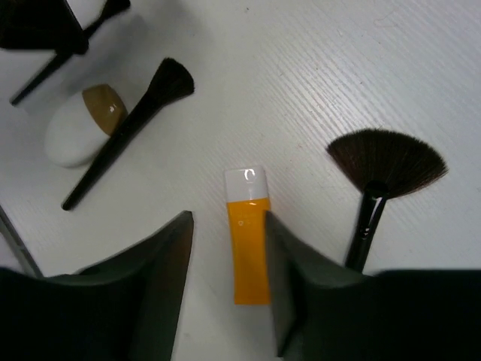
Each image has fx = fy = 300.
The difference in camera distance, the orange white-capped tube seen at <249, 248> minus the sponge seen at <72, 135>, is -0.04 m.
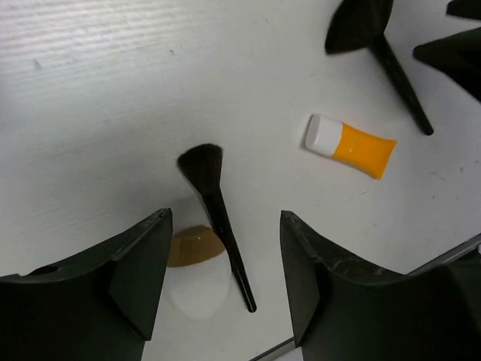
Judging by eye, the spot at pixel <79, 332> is 0.07 m from the camera.
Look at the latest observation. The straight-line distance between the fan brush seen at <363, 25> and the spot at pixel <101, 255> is 0.29 m.
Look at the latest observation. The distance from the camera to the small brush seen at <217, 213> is 0.27 m.
